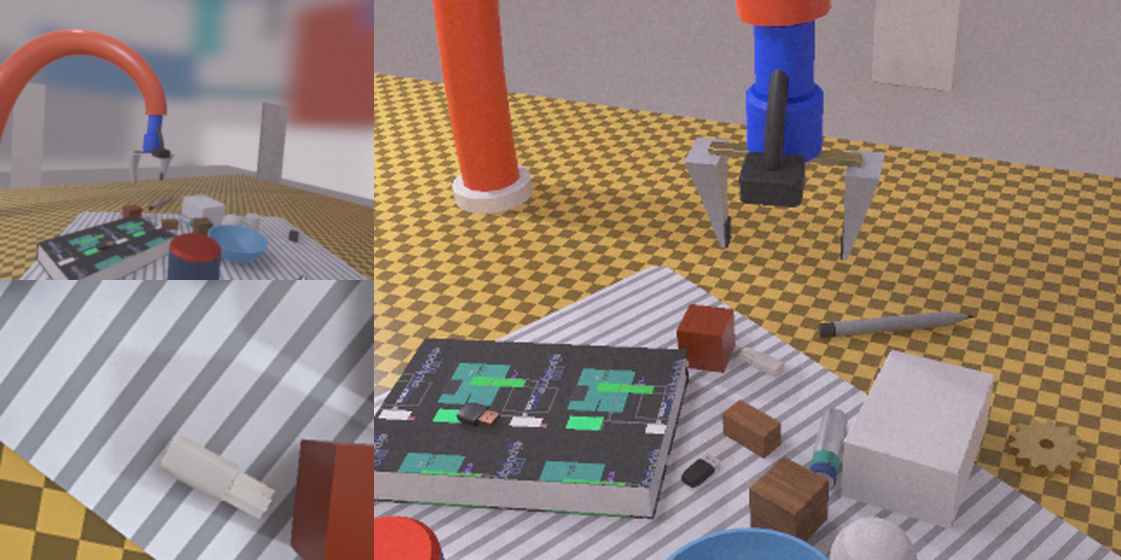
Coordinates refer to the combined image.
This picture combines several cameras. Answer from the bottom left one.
Between the plug @ [214, 476] and the point at [186, 469], what's the distance?

I get 0.4 inches.

distance from camera to the plug @ [214, 476]?

I'd estimate 6.8 inches.

distance from camera to the point at [360, 526]?

Its depth is about 5.7 inches.

